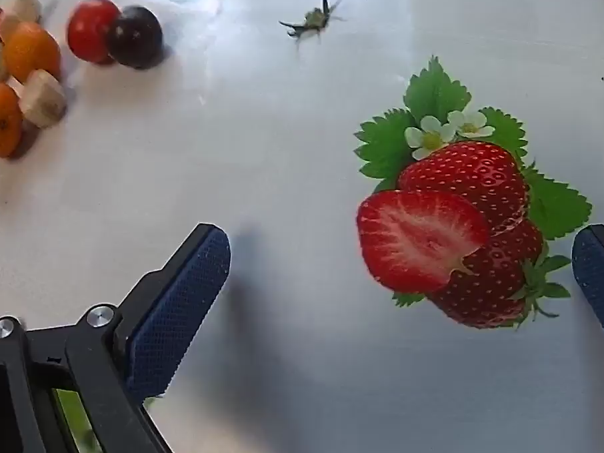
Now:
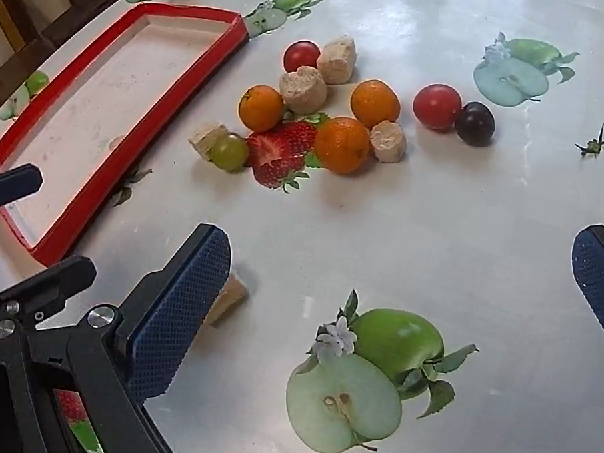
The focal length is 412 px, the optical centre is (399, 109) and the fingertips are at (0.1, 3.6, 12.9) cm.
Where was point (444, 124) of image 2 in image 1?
[100, 51]
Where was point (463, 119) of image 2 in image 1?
[114, 35]
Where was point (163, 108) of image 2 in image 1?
out of view
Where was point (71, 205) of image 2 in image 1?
out of view
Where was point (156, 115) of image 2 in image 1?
out of view
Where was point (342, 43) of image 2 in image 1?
out of view
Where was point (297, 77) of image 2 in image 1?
out of view
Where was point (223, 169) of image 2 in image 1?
out of view
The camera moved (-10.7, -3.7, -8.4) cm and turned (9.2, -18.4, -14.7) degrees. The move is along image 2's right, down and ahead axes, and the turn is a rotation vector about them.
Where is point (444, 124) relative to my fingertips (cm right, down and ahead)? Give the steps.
Same point in image 1: (100, 51)
Lens distortion: too large to triangulate
Estimated depth ~ 27.6 cm
Right of the camera = (x - centre x) * depth / focal length = (444 - 399) * 27.6 / 412 = 3.0 cm
Down from the camera = (y - centre y) * depth / focal length = (124 - 109) * 27.6 / 412 = 1.0 cm
From the fingertips = (right, down, depth) - fingertips = (3.0, 1.0, 27.6) - (0.1, 3.6, 12.9) = (2.9, -2.6, 14.7) cm
Would the fingertips close on that exact spot? no
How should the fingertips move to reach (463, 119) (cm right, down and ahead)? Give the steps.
Same point in image 1: (114, 35)
Lens distortion: too large to triangulate
Estimated depth ~ 27.0 cm
Right of the camera = (x - centre x) * depth / focal length = (463 - 399) * 27.0 / 412 = 4.2 cm
Down from the camera = (y - centre y) * depth / focal length = (119 - 109) * 27.0 / 412 = 0.7 cm
From the fingertips = (right, down, depth) - fingertips = (4.2, 0.7, 27.0) - (0.1, 3.6, 12.9) = (4.1, -2.9, 14.1) cm
Would the fingertips close on that exact spot? no
